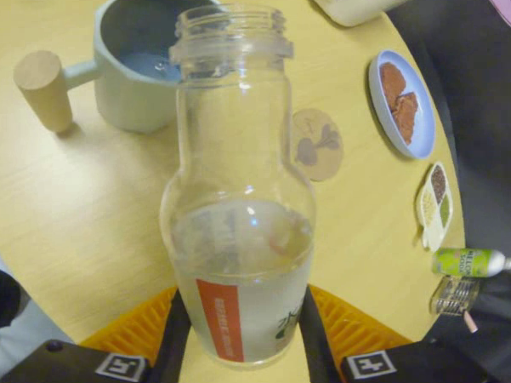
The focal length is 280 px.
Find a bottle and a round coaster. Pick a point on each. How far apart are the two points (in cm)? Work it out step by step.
Bottle: at (236, 210), depth ≈ 8.6 cm
Round coaster: at (315, 135), depth ≈ 30.2 cm
Difference across the image ≈ 10.5 cm
Depth difference = 30.2 − 8.6 = 21.6 cm
Straight-line distance = √(difference across the image² + depth difference²) = √(10.5² + 21.6²) = 24.0 cm
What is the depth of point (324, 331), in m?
0.094
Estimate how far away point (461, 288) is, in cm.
43.0
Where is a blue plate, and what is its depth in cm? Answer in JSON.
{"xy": [417, 151], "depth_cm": 38.8}
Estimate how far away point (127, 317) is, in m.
0.102
